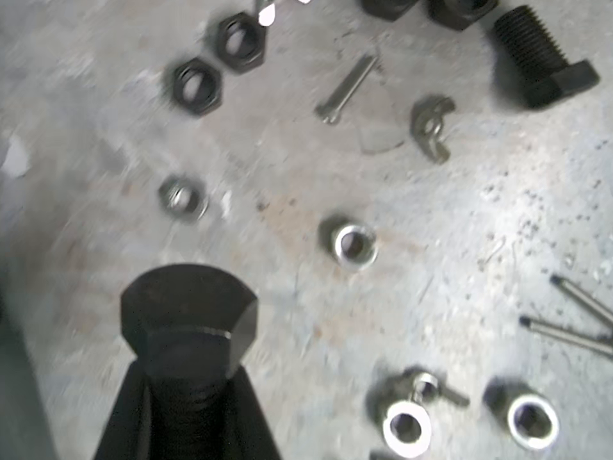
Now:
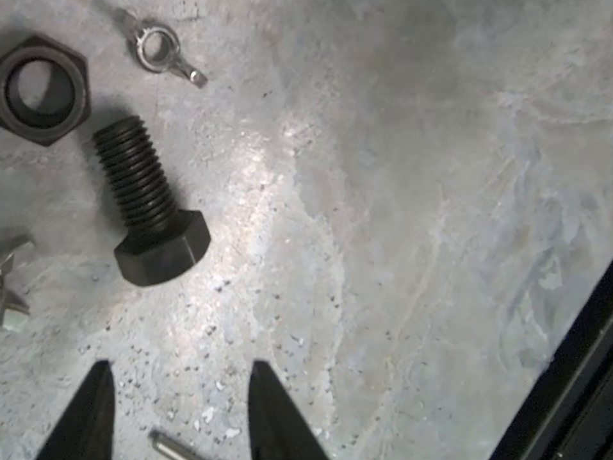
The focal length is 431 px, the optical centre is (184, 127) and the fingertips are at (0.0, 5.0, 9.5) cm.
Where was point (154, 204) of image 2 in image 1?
[546, 52]
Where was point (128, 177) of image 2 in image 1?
[523, 39]
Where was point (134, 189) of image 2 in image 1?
[529, 45]
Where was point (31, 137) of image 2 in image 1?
[455, 24]
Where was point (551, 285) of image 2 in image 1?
out of view
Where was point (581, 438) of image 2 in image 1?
out of view
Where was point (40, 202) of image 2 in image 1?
[452, 76]
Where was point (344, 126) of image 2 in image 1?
out of view
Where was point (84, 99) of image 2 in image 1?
out of view
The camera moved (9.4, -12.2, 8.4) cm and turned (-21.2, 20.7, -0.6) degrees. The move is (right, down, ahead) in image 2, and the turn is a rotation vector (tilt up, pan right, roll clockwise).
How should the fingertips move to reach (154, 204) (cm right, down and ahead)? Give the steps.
Same point in image 1: (546, 52)
Lens distortion: small
Without the rotation = (546, 52) rotated by (21.2, -20.7, 0.6) degrees = (363, -94)
Shift in y = -94 - 204 = -298 px
Pixels from centre = -94 - 127 = -221 px
Depth = (focal length · move down - pixels from centre · move ahead) / shift = (431 · (-12.2) - (-221) · 8.4) / (-298) = (-5258.2 - (-1856.4)) / (-298) = -3401.8 / (-298) = 11.4 cm
Right of the camera = (x - centre x) · depth / focal length = (154 - 184) · 11.4 / 431 = -0.8 cm
Down from the camera = (y - centre y) · depth / focal length = (204 - 127) · 11.4 / 431 = 2.0 cm
Offset = (right, down, depth) - fingertips = (-0.8, 2.0, 11.4) - (0.0, 5.0, 9.5) = (-0.8, -3.0, 1.9) cm
Would the fingertips close on that exact spot? no
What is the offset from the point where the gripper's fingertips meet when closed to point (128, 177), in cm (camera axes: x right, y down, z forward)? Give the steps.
Same point in image 1: (523, 39)
Lens distortion: small
Without the rotation = (523, 39) rotated by (21.2, -20.7, 0.6) degrees = (348, -110)
Shift in y = -110 - 177 = -287 px
Pixels from centre = -110 - 127 = -237 px
Depth = (focal length · move down - pixels from centre · move ahead) / shift = (431 · (-12.2) - (-237) · 8.4) / (-287) = (-5258.2 - (-1990.8)) / (-287) = -3267.4 / (-287) = 11.4 cm
Right of the camera = (x - centre x) · depth / focal length = (128 - 184) · 11.4 / 431 = -1.5 cm
Down from the camera = (y - centre y) · depth / focal length = (177 - 127) · 11.4 / 431 = 1.3 cm
Offset = (right, down, depth) - fingertips = (-1.5, 1.3, 11.4) - (0.0, 5.0, 9.5) = (-1.5, -3.7, 1.9) cm
Would the fingertips close on that exact spot? no
